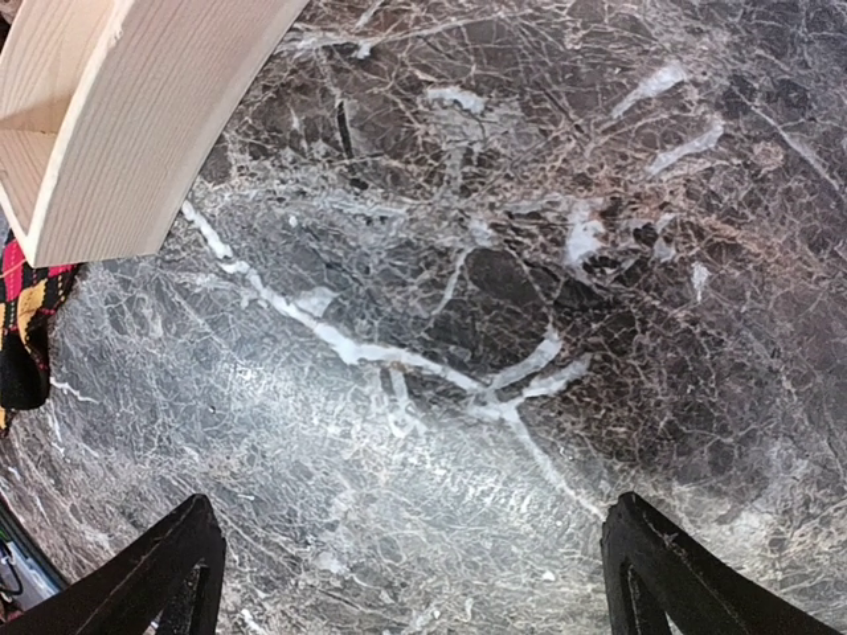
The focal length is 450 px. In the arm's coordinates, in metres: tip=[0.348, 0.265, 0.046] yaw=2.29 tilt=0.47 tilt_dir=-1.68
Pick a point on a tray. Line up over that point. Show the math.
Tray: at (119, 119)
Spot straight below the gripper: (450, 485)
Gap right in the picture ≈ -0.073 m
Gap up in the picture ≈ 0.103 m
Picture right, in the arm's axes = (cos(yaw), sin(yaw)) = (cos(2.29), sin(2.29)) = (-0.659, 0.752)
Picture up, in the arm's axes = (-sin(yaw), cos(yaw)) = (-0.752, -0.659)
Move = gap right × picture right + gap up × picture up = -0.073 × (-0.659, 0.752) + 0.103 × (-0.752, -0.659) = (-0.029, -0.123) m
New position = tip + move = (0.348, 0.265) + (-0.029, -0.123) = (0.319, 0.142) m
Distance to move = √((-0.029)² + (-0.123)²) = 0.126 m
Lined up before the move (within 0.02 m)? 0.126 ≥ 0.02, so no
